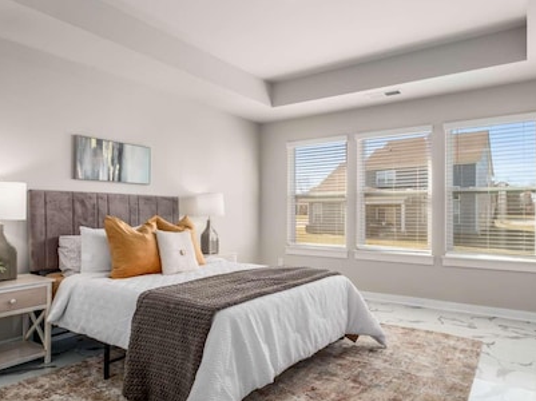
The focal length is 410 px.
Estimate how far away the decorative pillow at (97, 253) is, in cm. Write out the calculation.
Opposite edges: (94, 228), (95, 273)
True span ≈ 36.2 cm
Span in pixels = √((95 − 94)² + (273 − 228)²) = 45 px
Depth = focal length × true span / span in pixels = 410 × 36.2 / 45 = 329.8 cm
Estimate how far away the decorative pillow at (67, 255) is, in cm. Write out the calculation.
Opposite edges: (69, 234), (69, 274)
True span ≈ 32.8 cm
Span in pixels = 274 − 234 = 40 px
Depth = focal length × true span / span in pixels = 410 × 32.8 / 40 = 336.2 cm
